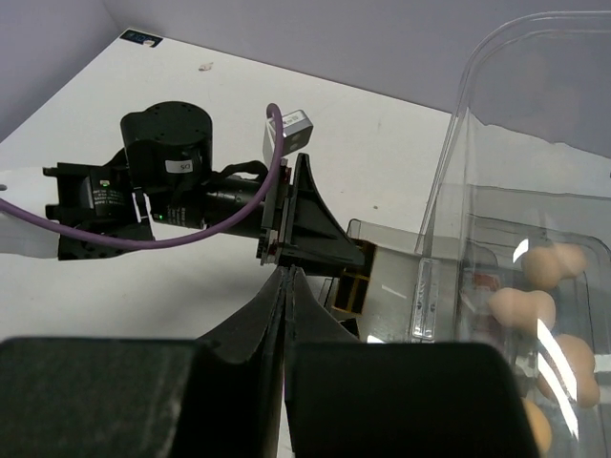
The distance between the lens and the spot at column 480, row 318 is 32 centimeters.
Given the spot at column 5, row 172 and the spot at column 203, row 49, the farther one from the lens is the spot at column 203, row 49.
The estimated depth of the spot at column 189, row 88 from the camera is 72 centimeters.
